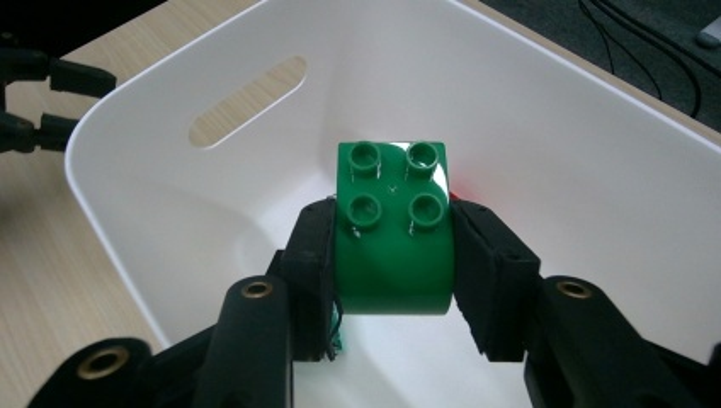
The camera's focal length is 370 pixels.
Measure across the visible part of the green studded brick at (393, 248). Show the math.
Actual size ≈ 5.1 cm
Opposite edges: (393, 143), (393, 313)
Apparent size = 313 - 143 = 170 px
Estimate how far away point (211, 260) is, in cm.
24.2
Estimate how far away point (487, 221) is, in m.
0.087
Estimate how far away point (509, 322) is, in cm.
7.5
